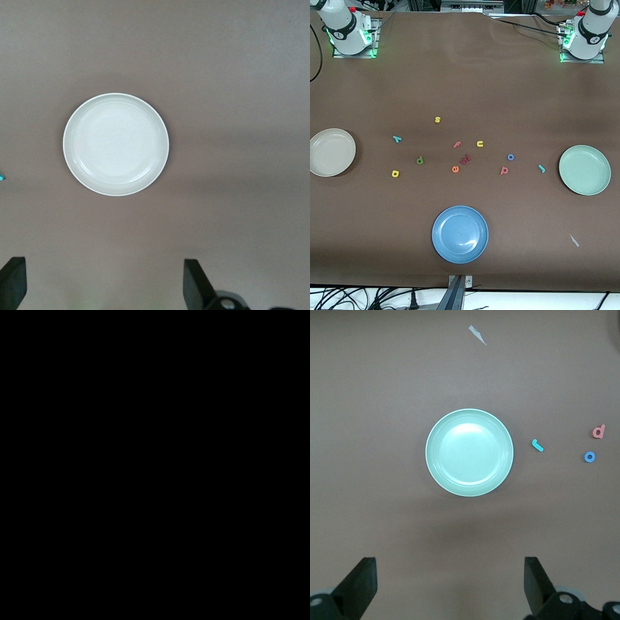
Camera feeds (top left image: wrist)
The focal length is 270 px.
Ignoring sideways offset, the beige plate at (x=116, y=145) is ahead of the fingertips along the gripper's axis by 36.6 cm.
